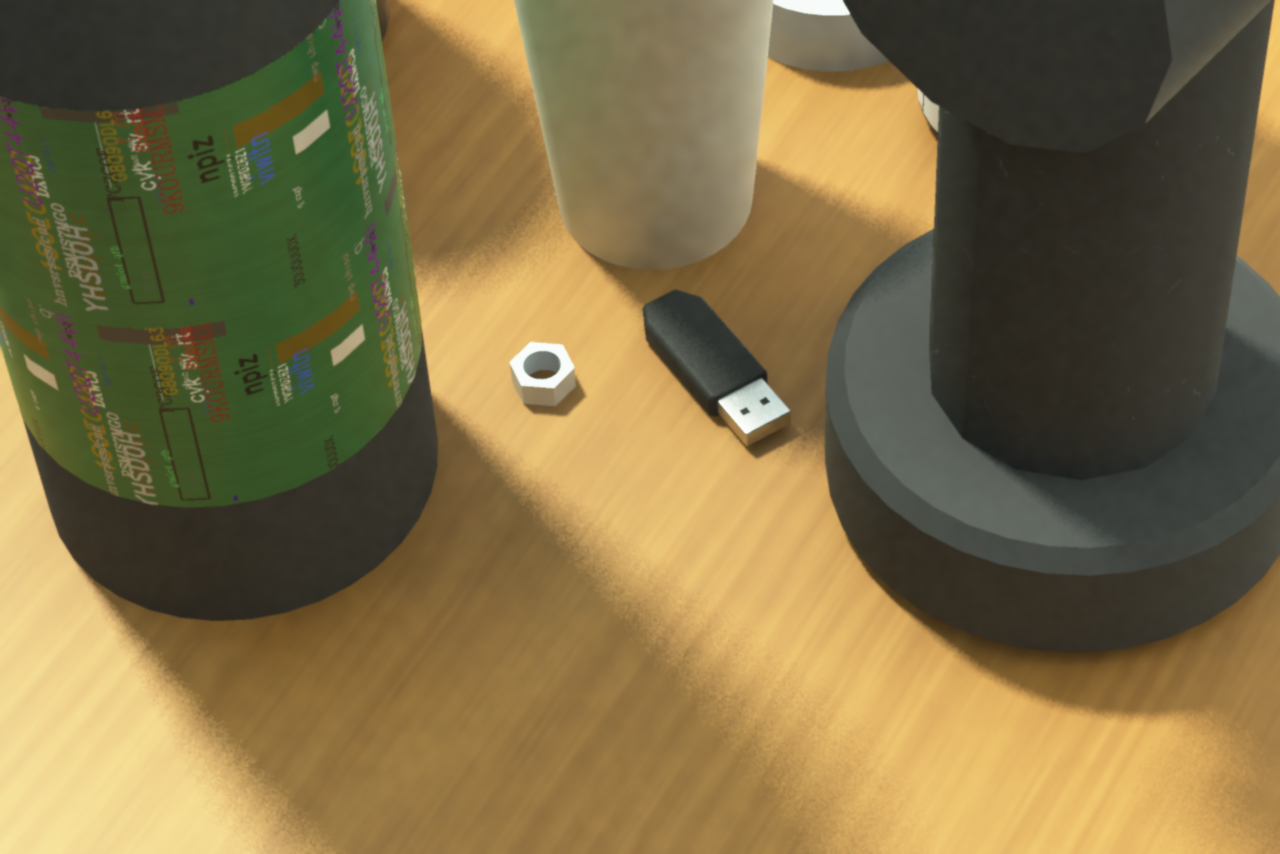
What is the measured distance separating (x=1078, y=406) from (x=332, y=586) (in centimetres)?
16.7

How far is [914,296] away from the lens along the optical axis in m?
0.699

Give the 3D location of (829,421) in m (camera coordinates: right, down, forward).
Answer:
(0.040, -0.001, 0.688)

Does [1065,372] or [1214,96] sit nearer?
[1214,96]

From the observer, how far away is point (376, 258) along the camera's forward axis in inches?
25.34

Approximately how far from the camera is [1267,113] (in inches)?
30.67

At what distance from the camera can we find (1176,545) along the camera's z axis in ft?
2.152

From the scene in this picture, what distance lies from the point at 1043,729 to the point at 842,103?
18.8 cm

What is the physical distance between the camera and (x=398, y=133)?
787 millimetres

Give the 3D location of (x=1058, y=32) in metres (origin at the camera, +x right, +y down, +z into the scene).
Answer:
(0.071, -0.067, 0.549)

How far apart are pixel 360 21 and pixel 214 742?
0.536 feet

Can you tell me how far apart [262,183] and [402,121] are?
19.2cm

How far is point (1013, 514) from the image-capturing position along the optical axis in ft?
2.167

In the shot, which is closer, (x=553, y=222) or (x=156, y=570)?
(x=156, y=570)

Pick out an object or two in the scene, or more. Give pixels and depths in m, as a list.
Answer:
- nut (542, 361): 0.734 m

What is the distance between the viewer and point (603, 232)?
748 mm

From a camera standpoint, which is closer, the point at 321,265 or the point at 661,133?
the point at 321,265

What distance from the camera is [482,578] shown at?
0.700 metres
